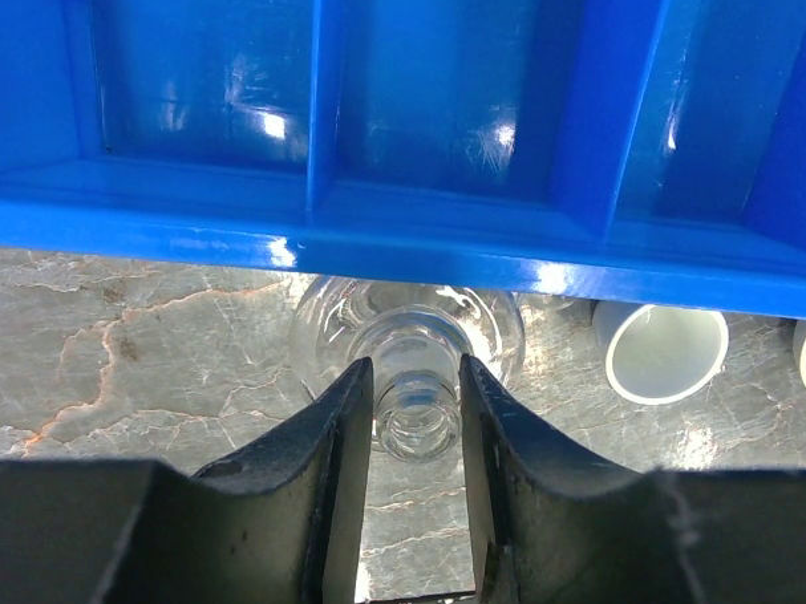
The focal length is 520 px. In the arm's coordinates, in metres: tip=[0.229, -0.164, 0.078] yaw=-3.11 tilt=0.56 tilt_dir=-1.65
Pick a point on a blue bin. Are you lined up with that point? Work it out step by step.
Blue bin: at (583, 141)
Where the gripper would land: (416, 371)
Gap right in the picture ≈ 0.055 m
Gap up in the picture ≈ 0.062 m
Picture right, in the arm's axes = (cos(yaw), sin(yaw)) = (cos(-3.11), sin(-3.11)) = (-1.000, -0.032)
Picture up, in the arm's axes = (-sin(yaw), cos(yaw)) = (0.032, -1.000)
Move = gap right × picture right + gap up × picture up = 0.055 × (-1.000, -0.032) + 0.062 × (0.032, -1.000) = (-0.053, -0.064) m
Target = tip + move = (0.229, -0.164) + (-0.053, -0.064) = (0.176, -0.228) m
Length of the move = √((-0.053)² + (-0.064)²) = 0.083 m
Lined up (within 0.02 m)? 0.083 ≥ 0.02, so no
